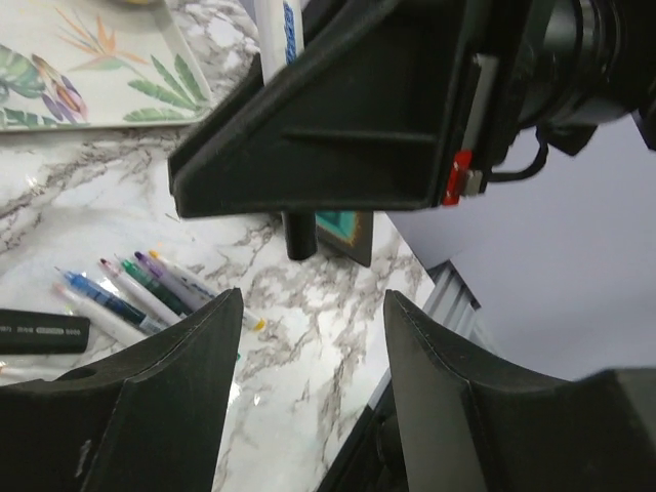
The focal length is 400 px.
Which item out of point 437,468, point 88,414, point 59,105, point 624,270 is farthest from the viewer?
point 624,270

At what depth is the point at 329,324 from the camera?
41.6 cm

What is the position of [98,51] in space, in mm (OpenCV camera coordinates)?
(-204, -176, 350)

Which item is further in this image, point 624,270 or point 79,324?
point 624,270

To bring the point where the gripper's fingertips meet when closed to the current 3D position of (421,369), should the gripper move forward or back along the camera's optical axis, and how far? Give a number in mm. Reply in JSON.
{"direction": "back", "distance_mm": 63}

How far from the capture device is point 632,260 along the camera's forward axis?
0.501 meters

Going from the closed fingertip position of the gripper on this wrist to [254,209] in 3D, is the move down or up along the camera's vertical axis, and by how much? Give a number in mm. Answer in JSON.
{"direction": "up", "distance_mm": 31}

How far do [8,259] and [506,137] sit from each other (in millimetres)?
292

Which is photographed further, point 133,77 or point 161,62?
point 161,62

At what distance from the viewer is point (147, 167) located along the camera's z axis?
13.57 inches

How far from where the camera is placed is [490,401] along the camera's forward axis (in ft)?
0.163

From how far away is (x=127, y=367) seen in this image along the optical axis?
8.0 centimetres

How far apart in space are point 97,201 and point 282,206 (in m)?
0.244

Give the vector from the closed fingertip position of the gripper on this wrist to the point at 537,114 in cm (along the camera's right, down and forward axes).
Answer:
(8.6, -7.2, 0.5)

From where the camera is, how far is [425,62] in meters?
0.120

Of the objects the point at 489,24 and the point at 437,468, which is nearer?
the point at 437,468

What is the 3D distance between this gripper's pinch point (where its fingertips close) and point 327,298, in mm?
282

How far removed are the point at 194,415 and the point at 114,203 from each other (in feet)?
0.886

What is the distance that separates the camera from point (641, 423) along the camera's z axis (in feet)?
0.104

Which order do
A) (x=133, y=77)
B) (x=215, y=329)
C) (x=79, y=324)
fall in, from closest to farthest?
(x=215, y=329) → (x=79, y=324) → (x=133, y=77)

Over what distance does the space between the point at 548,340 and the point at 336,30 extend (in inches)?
24.60

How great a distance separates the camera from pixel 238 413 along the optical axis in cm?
31.4

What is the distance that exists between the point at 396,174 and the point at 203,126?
0.211 ft

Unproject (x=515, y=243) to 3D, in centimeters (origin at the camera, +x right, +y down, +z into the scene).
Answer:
(25.8, -1.0, 55.9)

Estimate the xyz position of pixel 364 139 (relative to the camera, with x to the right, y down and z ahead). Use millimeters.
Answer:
(10, -34, 125)

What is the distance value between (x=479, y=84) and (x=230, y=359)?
4.48 inches

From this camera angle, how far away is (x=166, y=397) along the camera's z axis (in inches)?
3.09
